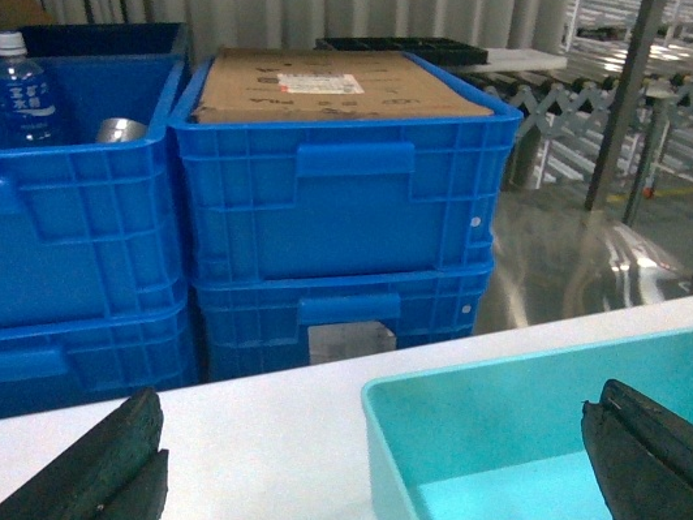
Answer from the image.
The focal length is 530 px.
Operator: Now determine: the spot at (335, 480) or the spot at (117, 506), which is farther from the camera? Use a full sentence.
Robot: For the spot at (335, 480) versus the spot at (117, 506), the deeper object is the spot at (335, 480).
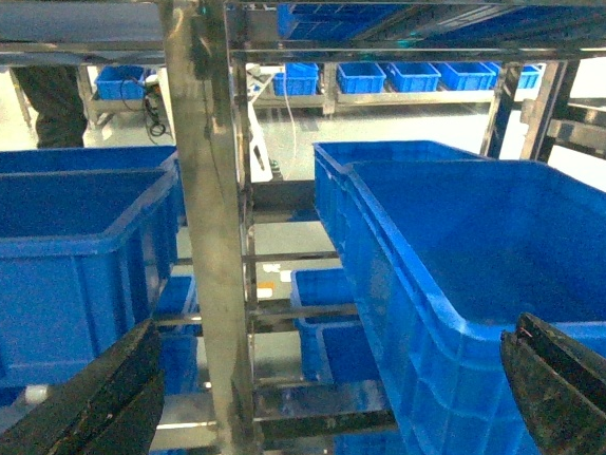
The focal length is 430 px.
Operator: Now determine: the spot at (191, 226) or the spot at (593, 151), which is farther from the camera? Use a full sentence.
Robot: For the spot at (191, 226) versus the spot at (593, 151), the deeper object is the spot at (593, 151).
